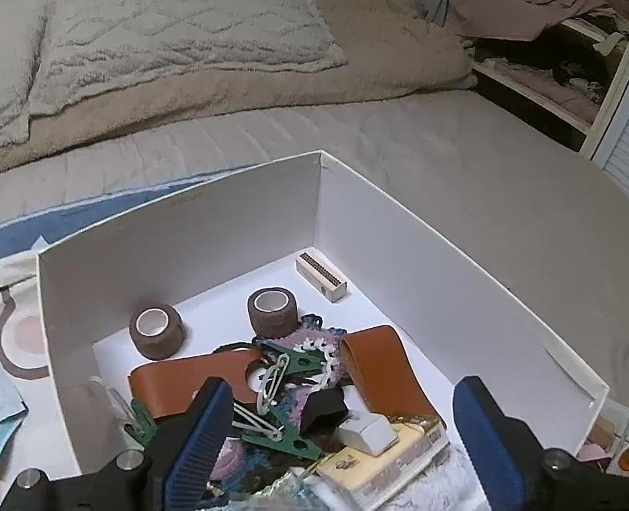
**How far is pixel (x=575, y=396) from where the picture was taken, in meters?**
0.19 meters

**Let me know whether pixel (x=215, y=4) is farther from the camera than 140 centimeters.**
nope

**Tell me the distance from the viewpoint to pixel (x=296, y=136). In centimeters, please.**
66 centimeters

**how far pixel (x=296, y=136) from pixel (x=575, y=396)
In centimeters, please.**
60 centimeters

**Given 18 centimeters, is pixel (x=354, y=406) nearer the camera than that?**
nope

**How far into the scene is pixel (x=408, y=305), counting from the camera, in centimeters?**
32 centimeters

